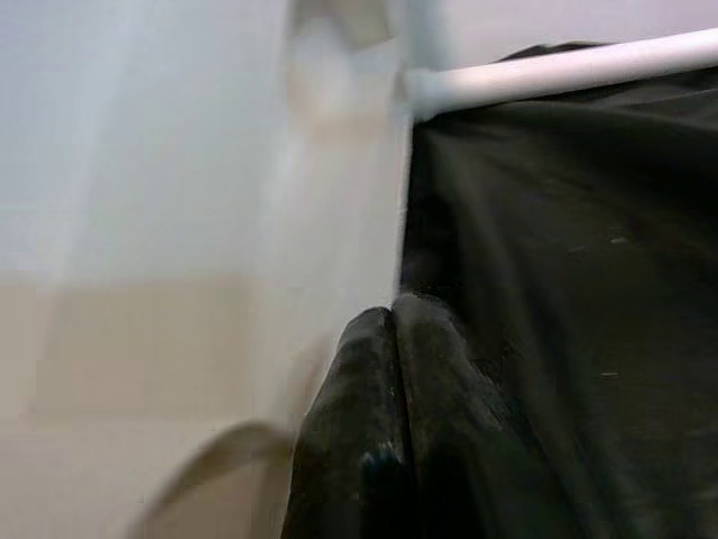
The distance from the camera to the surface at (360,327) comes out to 7.8 cm.
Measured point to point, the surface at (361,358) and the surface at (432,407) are 1.2 cm apart.
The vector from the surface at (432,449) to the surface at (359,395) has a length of 1.2 cm.
